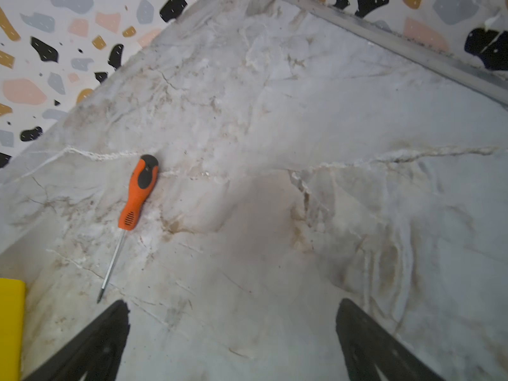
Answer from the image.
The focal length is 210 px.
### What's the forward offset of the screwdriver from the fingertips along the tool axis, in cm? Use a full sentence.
Along the gripper's pointing direction, the screwdriver lies ahead of the fingertips by 15.9 cm.

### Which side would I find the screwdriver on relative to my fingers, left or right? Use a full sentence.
The screwdriver is positioned to the gripper's left.

